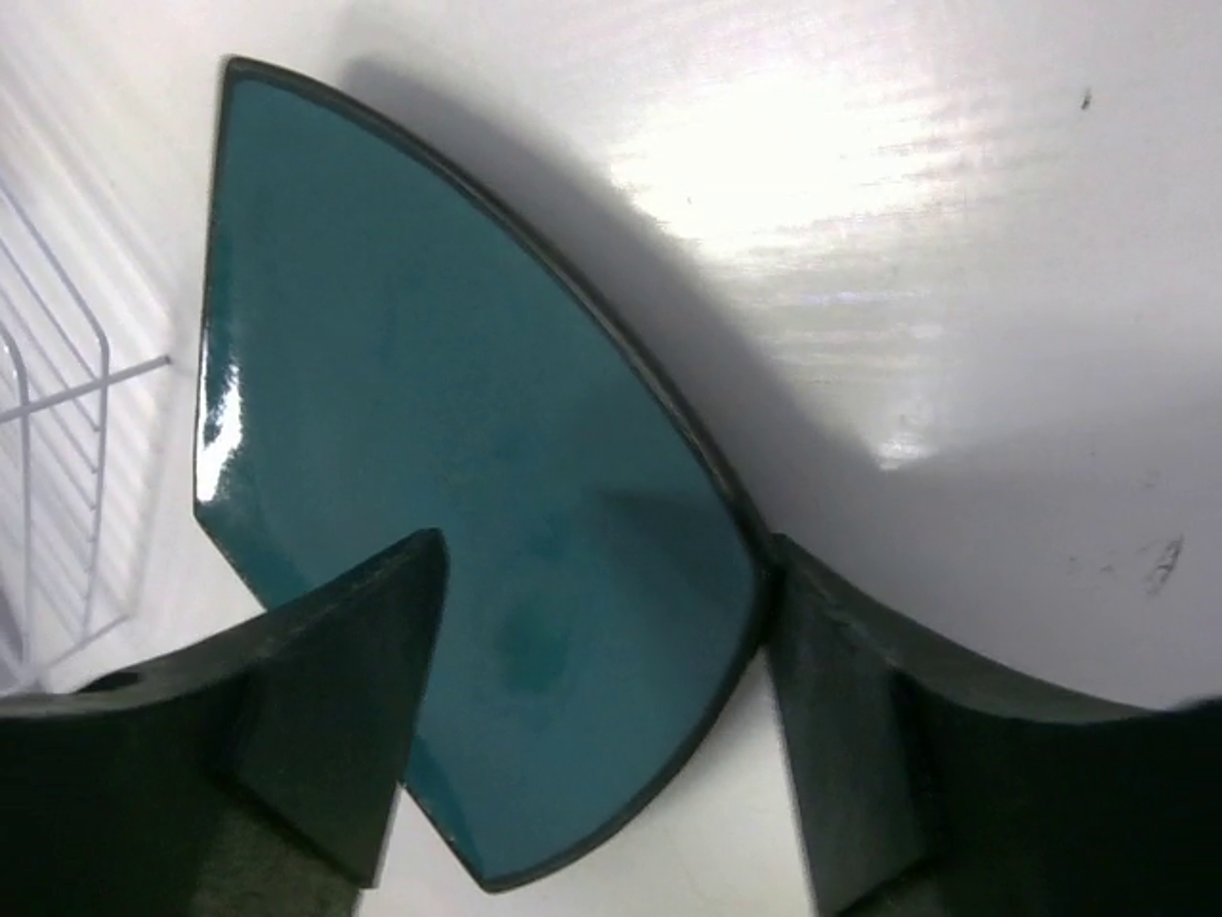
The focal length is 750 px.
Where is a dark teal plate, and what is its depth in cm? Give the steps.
Position in the image: (409, 371)
Edge pixels: (214, 172), (678, 767)
Size in pixels = √((678 − 214)² + (767 − 172)²) = 755 px
Actual size ≈ 18.0 cm
Distance from the camera = focal length × actual size ÷ size in pixels = 750 × 18.0 ÷ 755 = 17.9 cm
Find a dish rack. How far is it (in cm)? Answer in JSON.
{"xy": [62, 371], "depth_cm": 37.3}
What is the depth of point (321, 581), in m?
0.228
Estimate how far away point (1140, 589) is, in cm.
10.9
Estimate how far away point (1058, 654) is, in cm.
12.0
